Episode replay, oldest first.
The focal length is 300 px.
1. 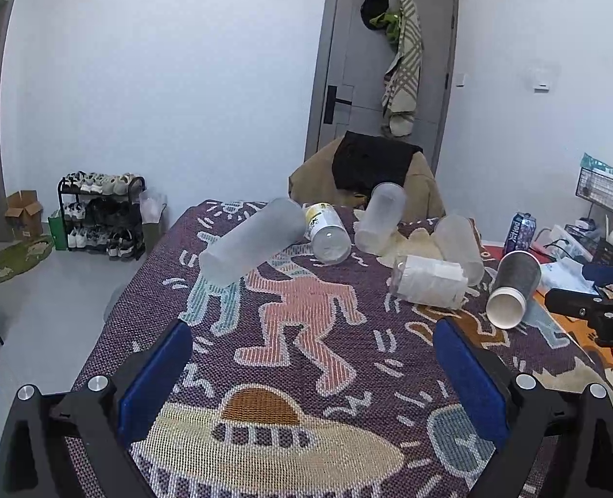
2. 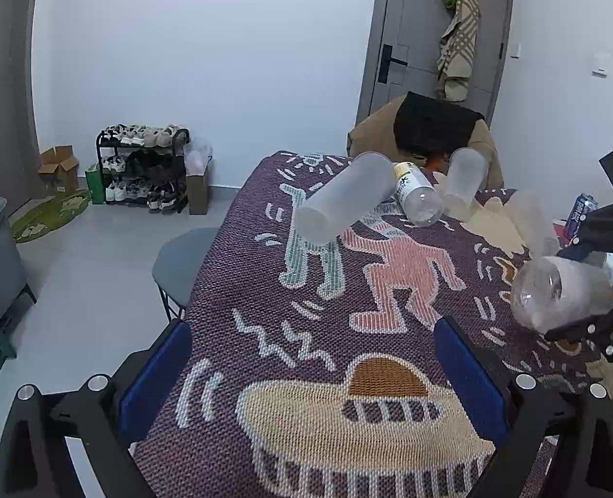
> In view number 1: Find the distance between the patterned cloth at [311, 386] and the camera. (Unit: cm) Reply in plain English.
Somewhere near 26.6cm.
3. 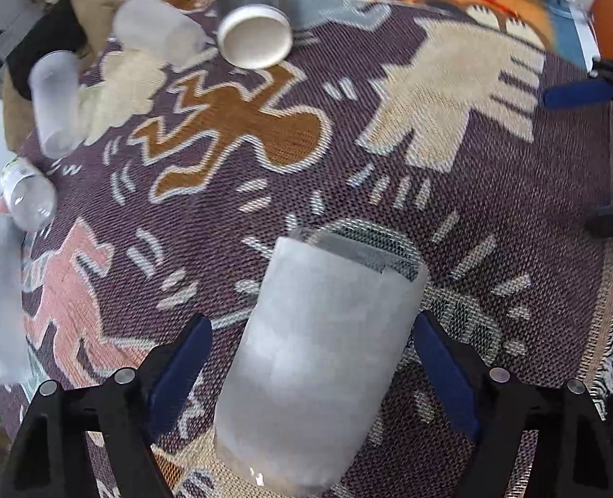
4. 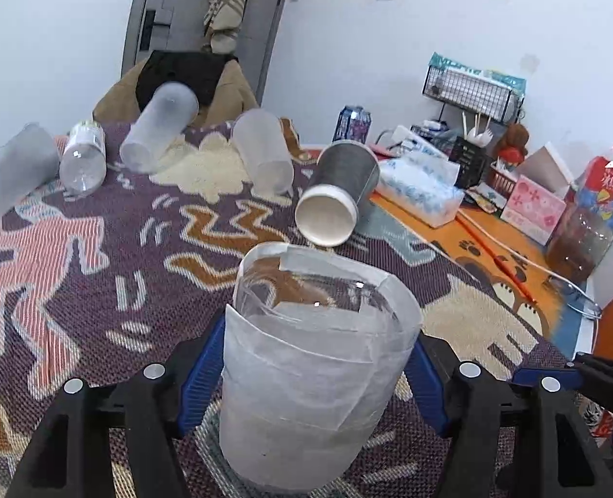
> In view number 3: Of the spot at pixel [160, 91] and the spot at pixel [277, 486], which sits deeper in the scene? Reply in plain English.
The spot at pixel [160, 91] is the farther one.
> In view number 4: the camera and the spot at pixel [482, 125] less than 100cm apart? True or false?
True.
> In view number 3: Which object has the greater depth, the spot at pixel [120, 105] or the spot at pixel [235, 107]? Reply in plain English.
The spot at pixel [120, 105] is further.
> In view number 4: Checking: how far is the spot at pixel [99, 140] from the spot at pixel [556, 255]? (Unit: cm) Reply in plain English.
They're about 76.8cm apart.
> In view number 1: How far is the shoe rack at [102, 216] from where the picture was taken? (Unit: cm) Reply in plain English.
Its depth is about 158.4cm.
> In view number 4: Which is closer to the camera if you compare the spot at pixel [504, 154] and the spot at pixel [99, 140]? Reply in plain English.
It's the spot at pixel [99, 140].
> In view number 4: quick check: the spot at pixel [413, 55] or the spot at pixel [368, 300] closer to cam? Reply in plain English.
Going with the spot at pixel [368, 300].
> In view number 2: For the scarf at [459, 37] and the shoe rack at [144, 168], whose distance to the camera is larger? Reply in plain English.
Probably the shoe rack.
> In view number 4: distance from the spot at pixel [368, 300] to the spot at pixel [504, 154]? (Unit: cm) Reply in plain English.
I'd say 75.7cm.
